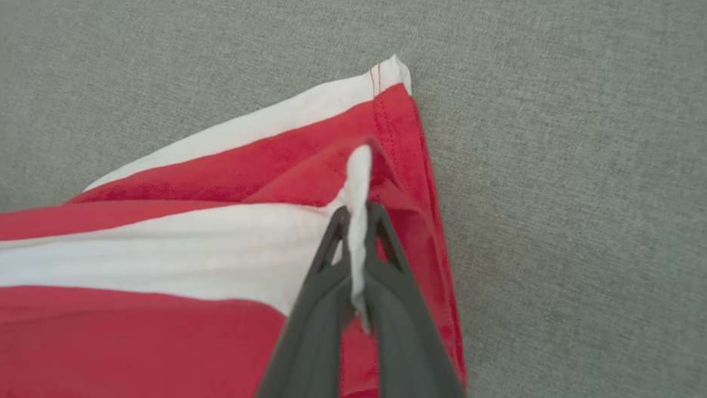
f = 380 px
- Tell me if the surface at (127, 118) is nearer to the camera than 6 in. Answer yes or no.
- No.
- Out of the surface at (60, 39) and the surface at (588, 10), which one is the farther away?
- The surface at (60, 39).
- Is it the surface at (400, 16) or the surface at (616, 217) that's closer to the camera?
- The surface at (616, 217).
